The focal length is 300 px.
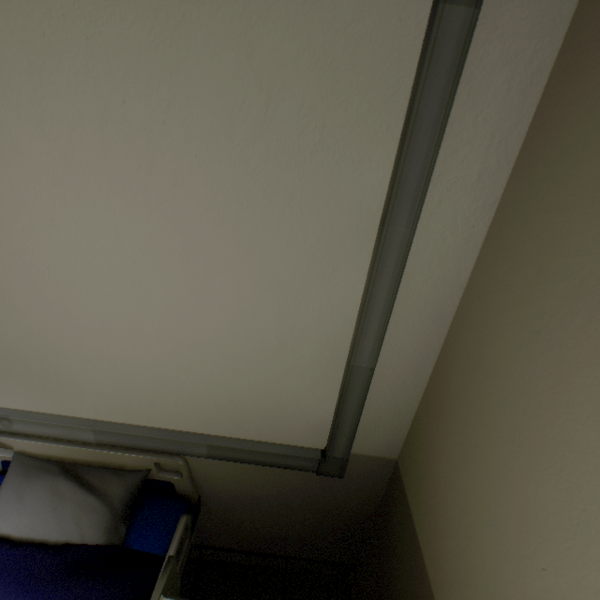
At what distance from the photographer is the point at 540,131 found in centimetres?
76

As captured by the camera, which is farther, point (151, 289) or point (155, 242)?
point (151, 289)

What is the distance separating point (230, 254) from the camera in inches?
38.9

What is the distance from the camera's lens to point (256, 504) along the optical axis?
1.55 metres

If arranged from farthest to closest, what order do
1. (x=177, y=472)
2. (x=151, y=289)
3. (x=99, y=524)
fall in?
(x=177, y=472) > (x=99, y=524) > (x=151, y=289)

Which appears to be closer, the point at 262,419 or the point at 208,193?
the point at 208,193

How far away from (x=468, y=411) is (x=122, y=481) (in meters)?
1.42

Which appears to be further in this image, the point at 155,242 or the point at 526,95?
the point at 155,242

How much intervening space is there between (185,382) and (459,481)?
102 cm

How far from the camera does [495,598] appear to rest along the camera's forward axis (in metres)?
0.70

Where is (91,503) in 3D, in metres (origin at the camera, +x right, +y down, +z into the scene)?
(-0.85, 0.83, 1.22)

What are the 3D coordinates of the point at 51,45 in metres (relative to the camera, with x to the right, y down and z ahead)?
(-0.64, -0.66, 0.77)

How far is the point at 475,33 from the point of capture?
725mm

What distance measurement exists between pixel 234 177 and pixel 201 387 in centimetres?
83

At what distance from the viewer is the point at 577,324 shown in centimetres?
59

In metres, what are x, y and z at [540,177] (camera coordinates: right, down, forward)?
(0.59, -0.30, 0.73)

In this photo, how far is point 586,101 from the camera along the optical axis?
25.0 inches

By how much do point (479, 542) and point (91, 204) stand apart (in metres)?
1.46

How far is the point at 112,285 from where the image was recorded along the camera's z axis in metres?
1.06

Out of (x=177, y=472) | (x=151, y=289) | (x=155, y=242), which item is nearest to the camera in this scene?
(x=155, y=242)

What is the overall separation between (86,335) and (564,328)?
1.47m

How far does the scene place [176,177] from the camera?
2.94 feet

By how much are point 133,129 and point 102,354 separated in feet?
2.75
